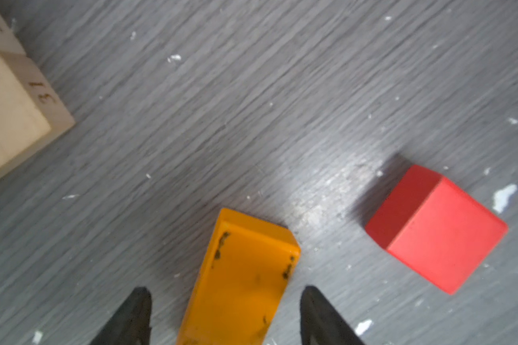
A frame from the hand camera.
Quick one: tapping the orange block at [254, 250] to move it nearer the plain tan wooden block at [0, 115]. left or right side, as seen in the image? right
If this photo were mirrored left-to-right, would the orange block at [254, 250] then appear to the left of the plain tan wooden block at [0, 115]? yes
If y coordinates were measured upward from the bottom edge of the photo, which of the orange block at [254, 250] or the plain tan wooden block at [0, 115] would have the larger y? the plain tan wooden block
